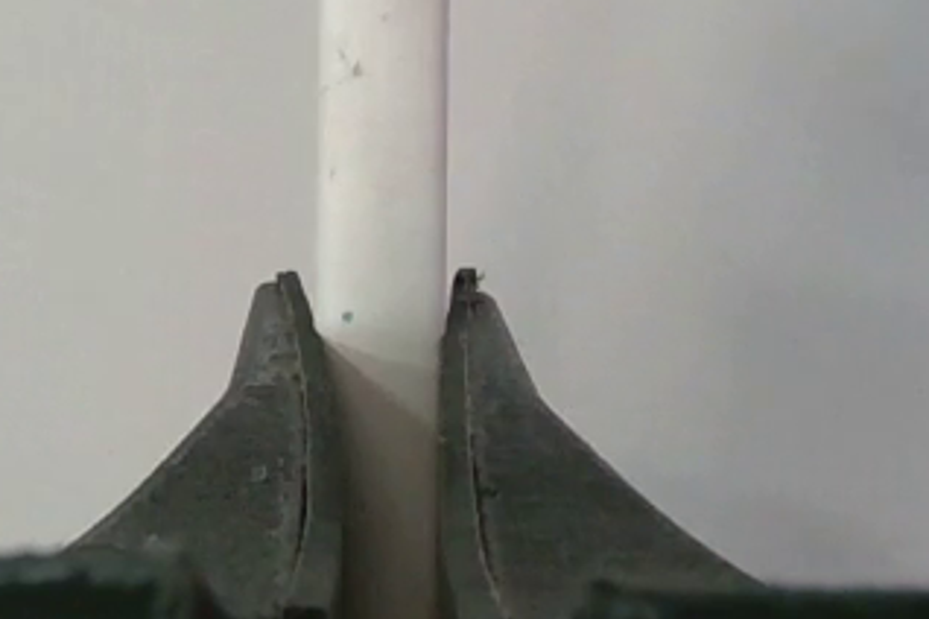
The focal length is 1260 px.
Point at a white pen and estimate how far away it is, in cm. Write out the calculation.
Pixel: (378, 299)
Edge pixels: (318, 245), (446, 248)
Apparent span = √((446 - 318)² + (248 - 245)²) = 128 px
True span ≈ 1.2 cm
Depth = focal length × true span / apparent span = 1260 × 1.2 / 128 = 11.8 cm
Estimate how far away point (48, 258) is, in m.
0.257
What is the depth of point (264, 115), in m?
0.269
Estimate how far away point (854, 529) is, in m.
0.302
